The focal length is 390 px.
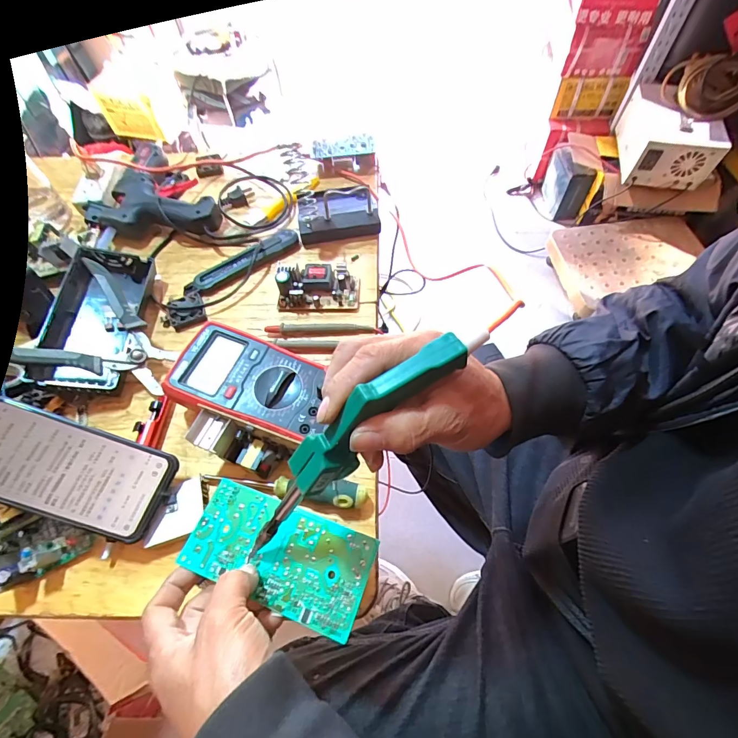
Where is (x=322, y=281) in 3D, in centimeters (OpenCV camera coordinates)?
(-5.6, -10.6, 47.1)

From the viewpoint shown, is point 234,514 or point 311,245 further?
point 311,245

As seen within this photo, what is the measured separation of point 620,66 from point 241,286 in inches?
53.23

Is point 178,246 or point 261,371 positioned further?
point 178,246

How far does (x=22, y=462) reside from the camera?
326 mm

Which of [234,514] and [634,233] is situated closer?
[234,514]

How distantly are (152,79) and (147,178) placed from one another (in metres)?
0.864

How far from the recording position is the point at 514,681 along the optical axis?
0.354 meters

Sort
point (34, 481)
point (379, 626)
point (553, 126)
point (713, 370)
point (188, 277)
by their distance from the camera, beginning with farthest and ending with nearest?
point (553, 126) > point (379, 626) > point (188, 277) > point (34, 481) > point (713, 370)

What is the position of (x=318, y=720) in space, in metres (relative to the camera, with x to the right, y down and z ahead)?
(-0.029, 0.201, 0.223)

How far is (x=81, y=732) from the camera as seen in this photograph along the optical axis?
0.647 m

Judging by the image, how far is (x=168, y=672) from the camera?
229mm

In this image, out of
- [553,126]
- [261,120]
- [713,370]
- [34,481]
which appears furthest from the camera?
[553,126]

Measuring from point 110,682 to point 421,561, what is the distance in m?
0.563

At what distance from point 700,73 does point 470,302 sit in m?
0.782

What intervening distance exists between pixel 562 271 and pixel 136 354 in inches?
42.33

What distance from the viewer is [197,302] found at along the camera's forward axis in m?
0.478

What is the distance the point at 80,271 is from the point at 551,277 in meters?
1.187

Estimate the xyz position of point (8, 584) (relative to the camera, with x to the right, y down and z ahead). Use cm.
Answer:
(-29.5, 17.6, 32.1)

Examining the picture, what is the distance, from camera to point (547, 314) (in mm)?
1154

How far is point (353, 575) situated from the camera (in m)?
0.295

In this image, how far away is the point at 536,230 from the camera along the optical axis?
1.296 meters

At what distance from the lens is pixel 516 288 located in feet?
4.017
